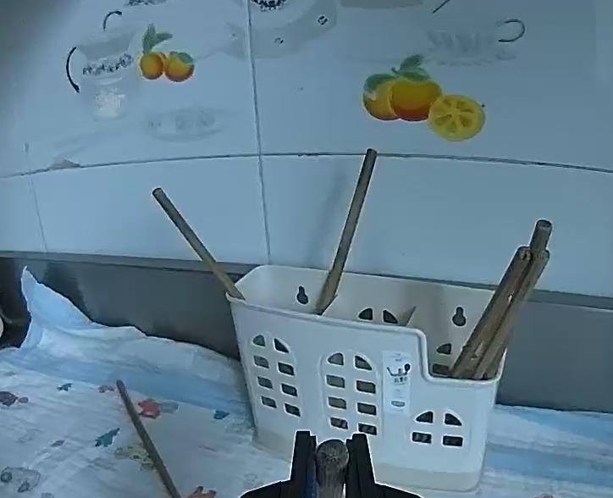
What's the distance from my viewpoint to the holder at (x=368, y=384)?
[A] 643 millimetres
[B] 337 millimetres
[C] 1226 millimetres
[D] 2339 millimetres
B
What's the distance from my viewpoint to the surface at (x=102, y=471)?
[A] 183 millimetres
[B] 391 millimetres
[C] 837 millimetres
B
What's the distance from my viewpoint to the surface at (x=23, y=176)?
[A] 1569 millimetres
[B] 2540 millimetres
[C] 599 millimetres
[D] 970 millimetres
C
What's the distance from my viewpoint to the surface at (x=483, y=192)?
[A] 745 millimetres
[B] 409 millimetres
B
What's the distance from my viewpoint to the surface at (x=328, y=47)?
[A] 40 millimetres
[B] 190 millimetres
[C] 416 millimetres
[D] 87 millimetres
C
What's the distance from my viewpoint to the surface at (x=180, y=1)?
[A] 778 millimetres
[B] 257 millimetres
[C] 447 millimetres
C
